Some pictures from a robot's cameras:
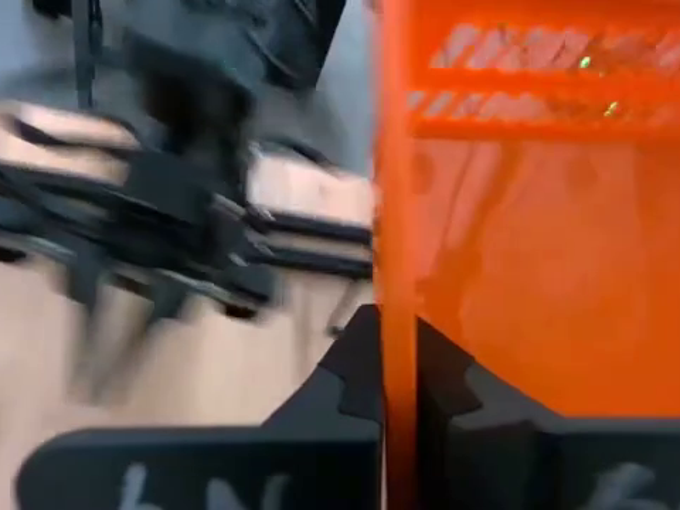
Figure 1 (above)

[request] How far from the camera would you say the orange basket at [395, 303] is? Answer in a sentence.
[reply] Looking through the camera, the orange basket at [395, 303] is about 80 mm away.
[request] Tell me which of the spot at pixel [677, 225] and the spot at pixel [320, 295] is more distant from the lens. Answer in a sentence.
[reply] Measured from the camera, the farther of the spot at pixel [677, 225] and the spot at pixel [320, 295] is the spot at pixel [320, 295].
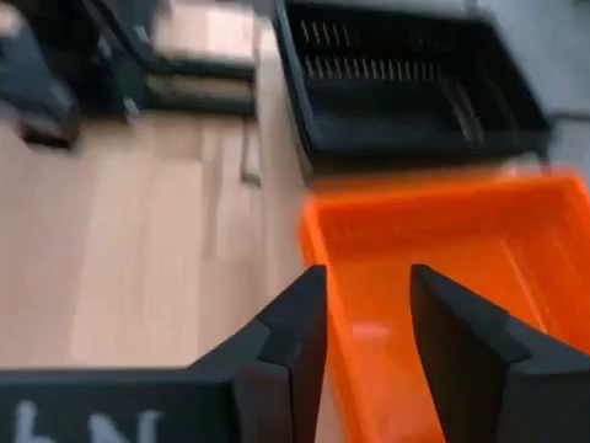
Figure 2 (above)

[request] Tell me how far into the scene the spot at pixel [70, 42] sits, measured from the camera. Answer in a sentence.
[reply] The z-distance from the camera to the spot at pixel [70, 42] is 368 mm.
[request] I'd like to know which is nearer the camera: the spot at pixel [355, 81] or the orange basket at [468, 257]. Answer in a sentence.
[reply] Looking at the spot at pixel [355, 81] and the orange basket at [468, 257], the camera sits closer to the orange basket at [468, 257].
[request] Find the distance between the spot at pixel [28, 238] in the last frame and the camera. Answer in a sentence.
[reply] The distance from the camera to the spot at pixel [28, 238] in the last frame is 357 mm.
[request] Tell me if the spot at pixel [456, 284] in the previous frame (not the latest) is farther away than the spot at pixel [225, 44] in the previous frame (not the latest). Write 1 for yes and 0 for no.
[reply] 0
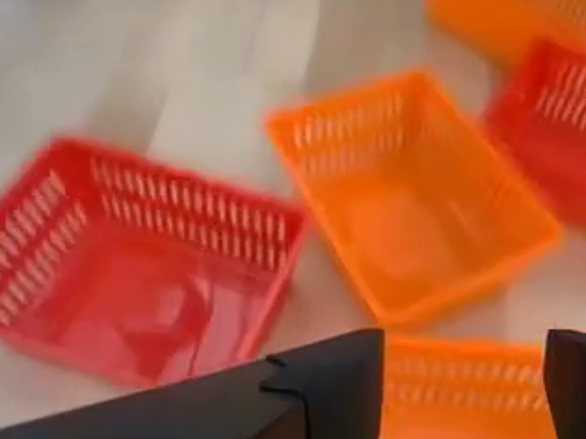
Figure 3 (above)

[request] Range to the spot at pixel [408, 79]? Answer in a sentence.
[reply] From the lens, the spot at pixel [408, 79] is about 394 mm away.
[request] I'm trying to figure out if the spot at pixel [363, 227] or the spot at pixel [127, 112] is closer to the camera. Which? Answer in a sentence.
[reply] Of the spot at pixel [127, 112] and the spot at pixel [363, 227], the one nearer the lens is the spot at pixel [363, 227].
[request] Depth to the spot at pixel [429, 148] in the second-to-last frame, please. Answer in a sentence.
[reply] The distance from the camera to the spot at pixel [429, 148] in the second-to-last frame is 229 mm.
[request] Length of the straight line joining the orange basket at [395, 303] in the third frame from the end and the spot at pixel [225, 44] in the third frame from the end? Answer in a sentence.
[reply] The distance separating the orange basket at [395, 303] in the third frame from the end and the spot at pixel [225, 44] in the third frame from the end is roughly 259 mm.
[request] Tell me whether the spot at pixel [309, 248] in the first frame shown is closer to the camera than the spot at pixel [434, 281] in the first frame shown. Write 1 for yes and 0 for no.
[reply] 0
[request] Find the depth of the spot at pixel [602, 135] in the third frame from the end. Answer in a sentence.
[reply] The picture puts the spot at pixel [602, 135] in the third frame from the end at a depth of 174 mm.
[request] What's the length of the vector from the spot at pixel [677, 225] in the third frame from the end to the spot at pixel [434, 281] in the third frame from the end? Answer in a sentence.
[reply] The segment joining the spot at pixel [677, 225] in the third frame from the end and the spot at pixel [434, 281] in the third frame from the end has a length of 101 mm.
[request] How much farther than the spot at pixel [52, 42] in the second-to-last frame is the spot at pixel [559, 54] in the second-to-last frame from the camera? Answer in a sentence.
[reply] The difference in camera distance, the spot at pixel [559, 54] in the second-to-last frame minus the spot at pixel [52, 42] in the second-to-last frame, is 1515 mm.
